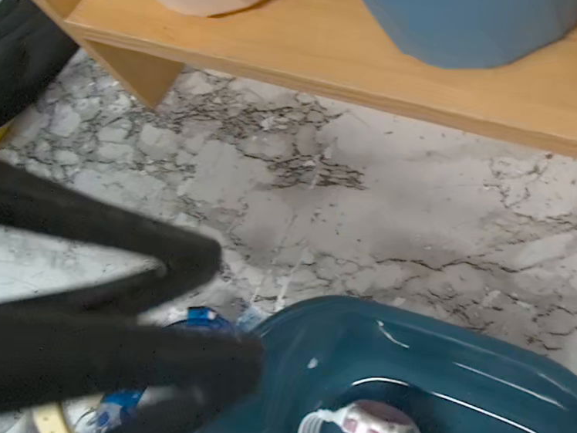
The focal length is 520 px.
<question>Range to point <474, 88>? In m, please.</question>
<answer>Roughly 0.210 m.</answer>
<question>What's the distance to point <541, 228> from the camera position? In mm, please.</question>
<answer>Roughly 244 mm.</answer>
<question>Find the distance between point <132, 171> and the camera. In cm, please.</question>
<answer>Roughly 40.4 cm.</answer>
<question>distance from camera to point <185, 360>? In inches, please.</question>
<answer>Roughly 4.1 in.</answer>
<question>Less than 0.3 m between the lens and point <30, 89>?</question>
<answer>No.</answer>
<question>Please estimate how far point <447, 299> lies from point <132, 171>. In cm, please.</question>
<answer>Roughly 24.5 cm.</answer>
